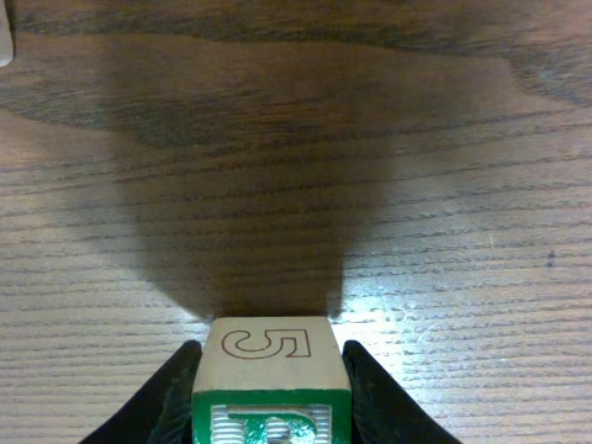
The picture puts pixel 291,283 at a depth of 10.1 cm.
The range from the camera to pixel 368,220 is 9.5 cm.
The camera depth at pixel 320,20 is 7.8 cm.
